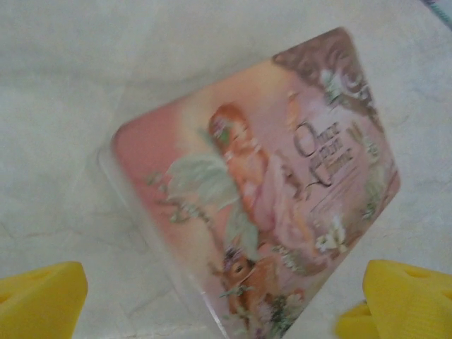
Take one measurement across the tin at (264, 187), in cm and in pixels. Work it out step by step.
Physical span ~ 17.6 cm
Opposite edges: (217, 81), (313, 296)
Span in the image = sqrt((313 - 217)**2 + (296 - 81)**2) = 235 px
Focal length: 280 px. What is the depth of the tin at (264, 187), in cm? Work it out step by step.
Depth = focal length * physical span / span in the image = 280 * 17.6 / 235 = 21.0 cm
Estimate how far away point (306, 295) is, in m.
0.212
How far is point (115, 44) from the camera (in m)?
0.230
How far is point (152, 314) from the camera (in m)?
0.234
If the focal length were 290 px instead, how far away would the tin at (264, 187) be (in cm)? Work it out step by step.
Depth = focal length * physical span / span in the image = 290 * 17.6 / 235 = 21.7 cm
